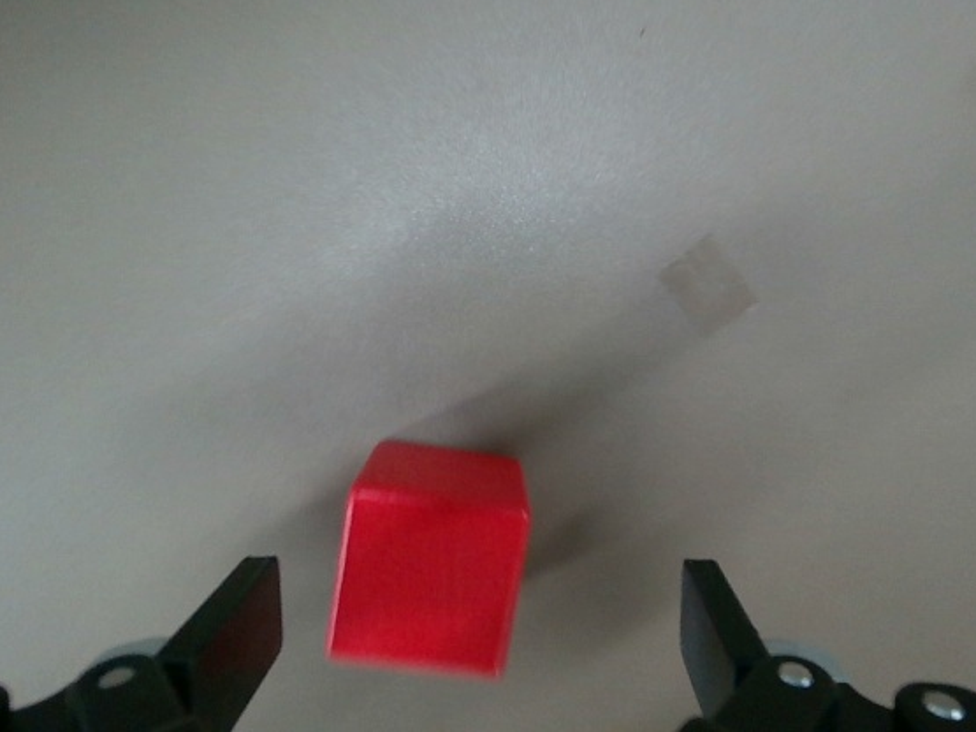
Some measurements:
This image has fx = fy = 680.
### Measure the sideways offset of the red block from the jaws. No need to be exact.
14 millimeters left

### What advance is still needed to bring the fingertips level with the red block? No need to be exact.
20 millimeters

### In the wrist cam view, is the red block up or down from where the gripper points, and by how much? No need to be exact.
5 millimeters up

